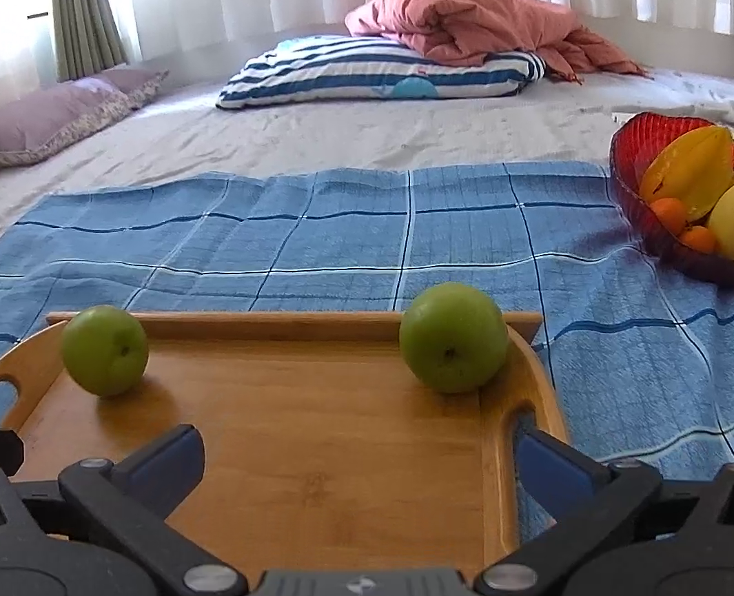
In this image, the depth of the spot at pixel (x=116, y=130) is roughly 1.13 m.
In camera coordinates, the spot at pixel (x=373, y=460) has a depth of 0.25 m.
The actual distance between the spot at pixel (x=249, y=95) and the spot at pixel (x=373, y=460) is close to 1.00 m.
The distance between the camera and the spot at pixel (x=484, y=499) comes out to 0.22 m.
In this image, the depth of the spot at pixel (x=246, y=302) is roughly 0.39 m.
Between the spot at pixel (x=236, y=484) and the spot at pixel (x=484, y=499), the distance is 0.12 m.
